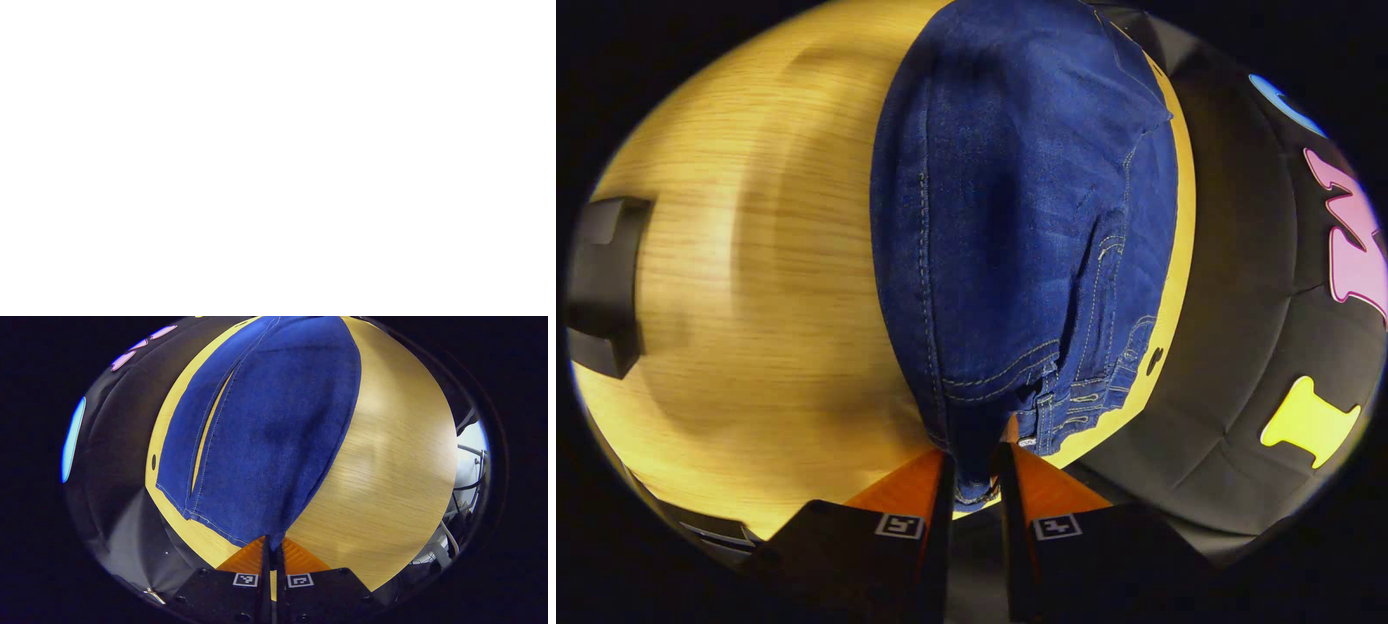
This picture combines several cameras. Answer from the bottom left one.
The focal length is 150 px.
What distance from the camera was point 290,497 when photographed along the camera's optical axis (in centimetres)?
12.3

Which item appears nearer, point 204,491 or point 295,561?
point 295,561

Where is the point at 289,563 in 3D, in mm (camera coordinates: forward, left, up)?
(78, -10, -73)

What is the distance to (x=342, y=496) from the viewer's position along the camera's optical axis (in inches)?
4.22

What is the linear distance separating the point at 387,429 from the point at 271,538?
0.16 metres

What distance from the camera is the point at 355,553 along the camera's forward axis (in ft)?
0.32

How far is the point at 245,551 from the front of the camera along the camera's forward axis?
3.64 inches

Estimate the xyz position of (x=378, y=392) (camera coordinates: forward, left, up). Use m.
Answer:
(0.086, -0.096, 0.082)

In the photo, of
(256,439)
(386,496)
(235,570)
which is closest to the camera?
(235,570)

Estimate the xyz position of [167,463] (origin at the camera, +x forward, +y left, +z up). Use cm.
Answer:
(22.6, 21.1, 1.7)

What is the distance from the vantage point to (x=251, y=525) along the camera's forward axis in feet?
0.47

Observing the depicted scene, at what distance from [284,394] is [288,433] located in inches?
1.87

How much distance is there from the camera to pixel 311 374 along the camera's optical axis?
10.8 cm

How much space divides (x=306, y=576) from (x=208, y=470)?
16.7 cm

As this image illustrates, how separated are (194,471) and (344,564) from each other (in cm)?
23.8

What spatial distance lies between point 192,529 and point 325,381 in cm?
31.1

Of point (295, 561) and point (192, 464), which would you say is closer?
point (295, 561)

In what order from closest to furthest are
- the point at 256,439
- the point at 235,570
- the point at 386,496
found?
1. the point at 235,570
2. the point at 386,496
3. the point at 256,439

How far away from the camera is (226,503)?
0.16m

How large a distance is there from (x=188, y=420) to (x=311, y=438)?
209mm

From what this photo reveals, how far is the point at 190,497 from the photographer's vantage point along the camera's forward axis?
19.3 cm

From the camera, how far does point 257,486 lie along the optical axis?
5.41 inches
